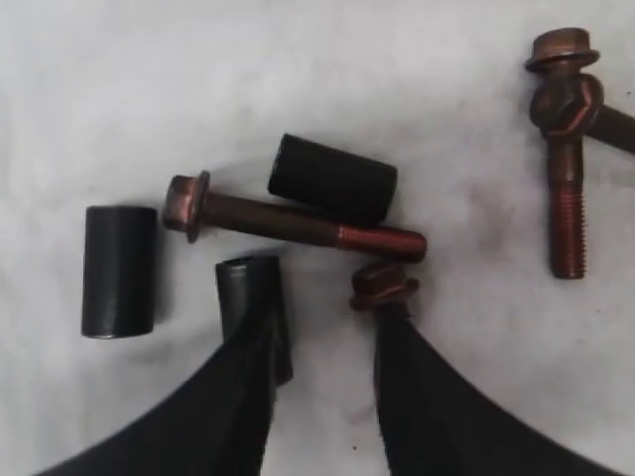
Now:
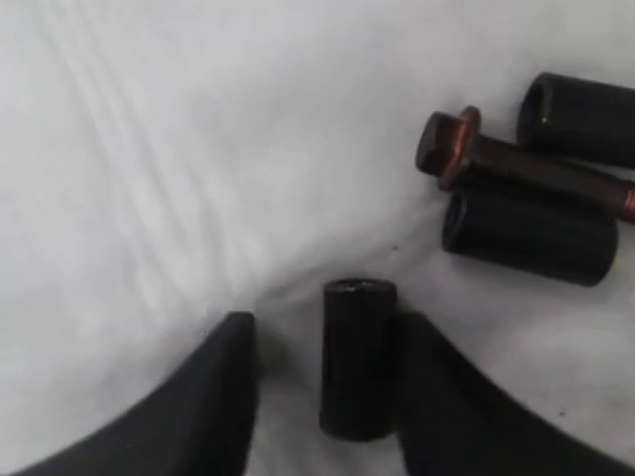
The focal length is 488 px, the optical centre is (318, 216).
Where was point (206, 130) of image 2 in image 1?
[24, 59]
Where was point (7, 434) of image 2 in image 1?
out of view
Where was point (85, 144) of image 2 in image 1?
out of view
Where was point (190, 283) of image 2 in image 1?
out of view
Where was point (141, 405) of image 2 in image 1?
on the gripper
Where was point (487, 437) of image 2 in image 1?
on the gripper
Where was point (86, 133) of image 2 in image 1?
out of view
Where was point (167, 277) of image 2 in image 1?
out of view
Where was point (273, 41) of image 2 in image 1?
out of view
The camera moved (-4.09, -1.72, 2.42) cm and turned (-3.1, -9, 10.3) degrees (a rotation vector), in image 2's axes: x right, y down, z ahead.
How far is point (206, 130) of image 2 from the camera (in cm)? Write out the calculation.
Same point in image 1: (24, 59)
Lens distortion: small
With the camera's turn undone = (24, 59) rotated by (3.1, 9, -10.3) degrees = (93, 89)
Parallax in x = 93 - 206 = -113 px
Pixels from centre = 93 - 318 = -225 px
Depth = (focal length × move right - pixels from centre × move ahead) / parallax = (488 × (-4.09) - (-225) × 2.42) / (-113) = (-1995.92 - (-544.5)) / (-113) = -1451.42 / (-113) = 12.8 cm
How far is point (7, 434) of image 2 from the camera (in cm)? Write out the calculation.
Same point in image 1: out of view, so can't triangulate
Depth ≈ 13.6 cm
